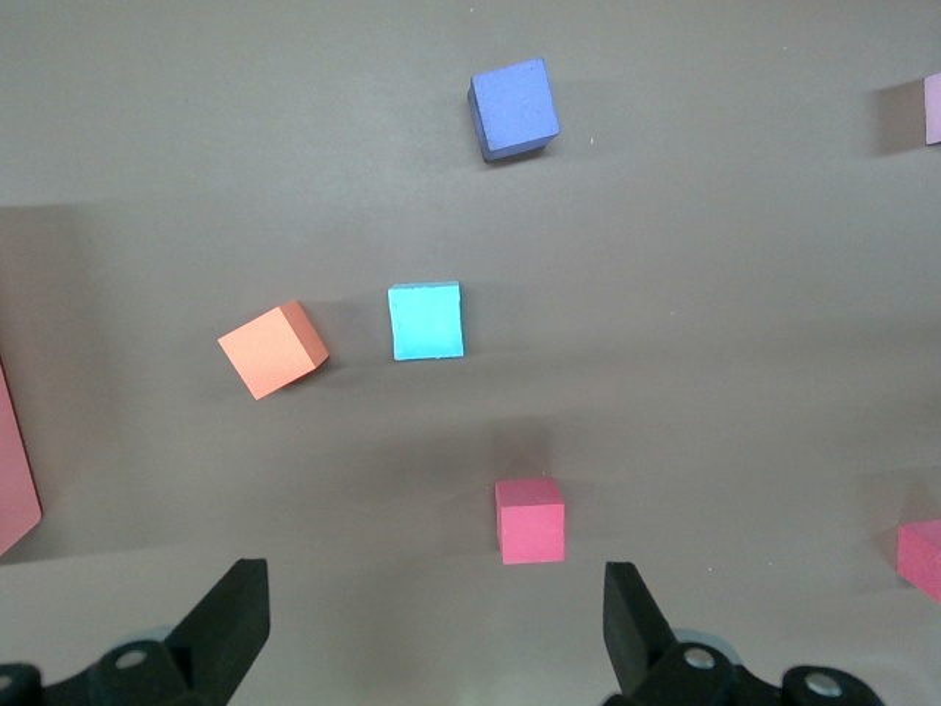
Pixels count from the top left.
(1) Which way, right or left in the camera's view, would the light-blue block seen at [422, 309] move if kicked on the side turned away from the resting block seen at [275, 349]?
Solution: left
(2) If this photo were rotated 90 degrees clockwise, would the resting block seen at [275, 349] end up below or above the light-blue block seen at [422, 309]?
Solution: above
